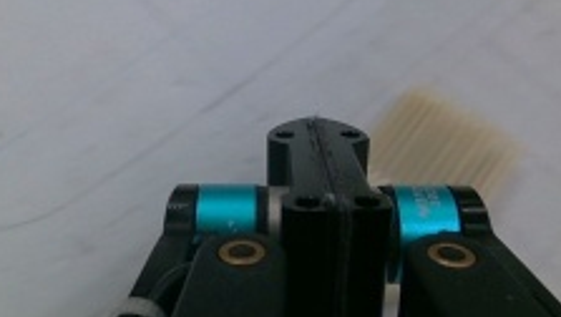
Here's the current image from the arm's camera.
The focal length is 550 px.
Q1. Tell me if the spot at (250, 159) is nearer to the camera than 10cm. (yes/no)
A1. no

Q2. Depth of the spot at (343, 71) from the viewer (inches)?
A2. around 5.9in

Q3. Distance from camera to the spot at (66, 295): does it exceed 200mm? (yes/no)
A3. no

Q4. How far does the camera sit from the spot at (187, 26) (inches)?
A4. around 6.1in

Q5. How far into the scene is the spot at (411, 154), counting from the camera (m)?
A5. around 0.139m

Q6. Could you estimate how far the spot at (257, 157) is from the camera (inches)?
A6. around 5.4in

